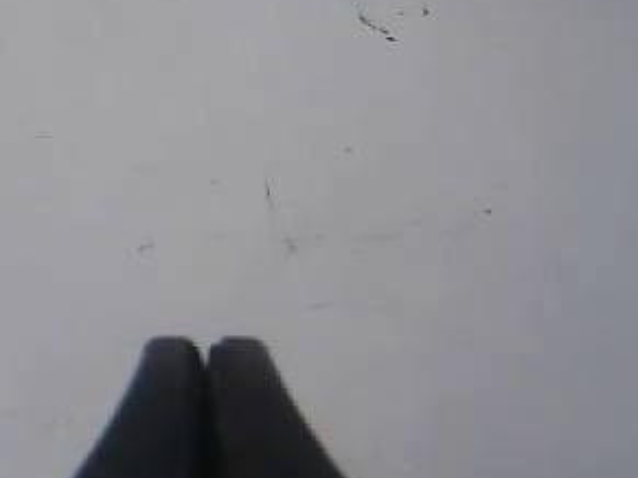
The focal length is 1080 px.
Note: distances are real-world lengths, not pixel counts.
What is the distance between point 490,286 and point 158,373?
16.5 cm

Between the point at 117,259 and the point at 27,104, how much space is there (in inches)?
2.27

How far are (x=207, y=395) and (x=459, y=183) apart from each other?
0.611 feet

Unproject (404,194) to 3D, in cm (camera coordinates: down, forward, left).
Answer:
(-1.1, 27.5, -2.1)

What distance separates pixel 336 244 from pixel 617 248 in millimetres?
67

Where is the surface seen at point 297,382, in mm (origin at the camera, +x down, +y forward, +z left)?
(31, 240, 5)

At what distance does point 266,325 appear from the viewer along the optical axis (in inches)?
9.74

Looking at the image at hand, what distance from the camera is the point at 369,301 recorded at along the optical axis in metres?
0.26

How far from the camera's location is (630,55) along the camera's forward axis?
1.035ft

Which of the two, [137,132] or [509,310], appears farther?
[137,132]

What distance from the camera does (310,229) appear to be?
10.44 inches

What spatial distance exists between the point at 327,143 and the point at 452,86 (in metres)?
0.04

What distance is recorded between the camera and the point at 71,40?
29.7 cm

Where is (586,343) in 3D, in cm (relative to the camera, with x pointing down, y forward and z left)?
(2.3, 25.5, -5.9)

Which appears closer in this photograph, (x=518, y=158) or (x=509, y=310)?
(x=509, y=310)

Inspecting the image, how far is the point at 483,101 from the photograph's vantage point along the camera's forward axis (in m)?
0.30

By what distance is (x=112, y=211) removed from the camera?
0.859 feet

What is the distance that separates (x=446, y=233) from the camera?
26.9 centimetres

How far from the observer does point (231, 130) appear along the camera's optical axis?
28.2 cm

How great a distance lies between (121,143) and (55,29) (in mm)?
49
